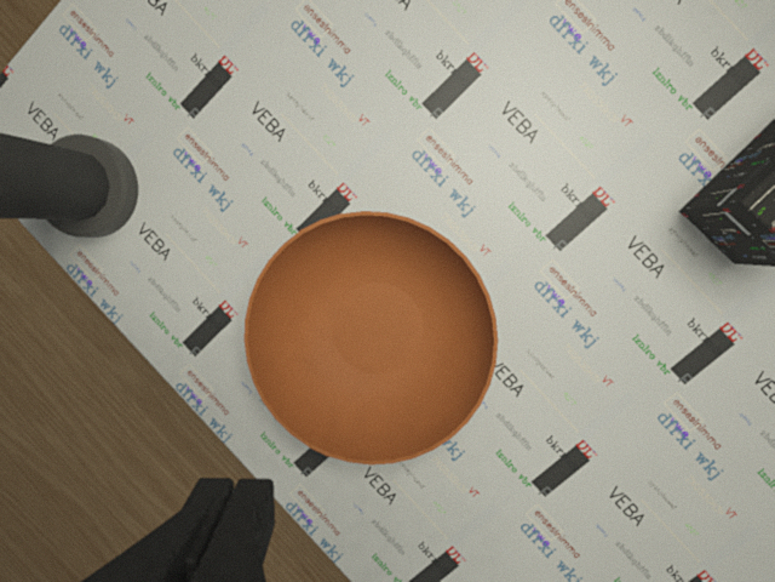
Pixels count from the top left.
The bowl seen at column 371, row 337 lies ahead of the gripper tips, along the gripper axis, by 32 centimeters.
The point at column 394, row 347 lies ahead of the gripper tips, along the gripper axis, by 32 centimeters.
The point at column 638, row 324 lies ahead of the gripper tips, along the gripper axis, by 30 centimeters.
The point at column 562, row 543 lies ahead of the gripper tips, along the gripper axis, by 28 centimeters.
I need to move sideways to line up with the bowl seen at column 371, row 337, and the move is 2 centimeters right.
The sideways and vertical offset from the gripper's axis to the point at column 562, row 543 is 19 centimeters right and 25 centimeters down.
